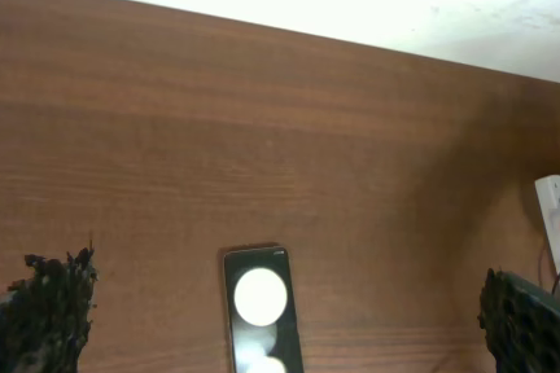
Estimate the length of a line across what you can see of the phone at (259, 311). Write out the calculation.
True span ≈ 6.9 cm
Edges: (228, 315), (294, 308)
Apparent span = √((294 - 228)² + (315 - 308)²) = 66 px
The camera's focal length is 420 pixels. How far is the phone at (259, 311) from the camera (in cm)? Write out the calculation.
Depth = focal length · true span / apparent span = 420 · 6.9 / 66 = 43.9 cm
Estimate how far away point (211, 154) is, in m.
0.479
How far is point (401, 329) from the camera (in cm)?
48.5
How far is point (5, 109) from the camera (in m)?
0.417
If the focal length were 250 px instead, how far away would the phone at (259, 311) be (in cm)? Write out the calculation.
Depth = focal length · true span / apparent span = 250 · 6.9 / 66 = 26.1 cm
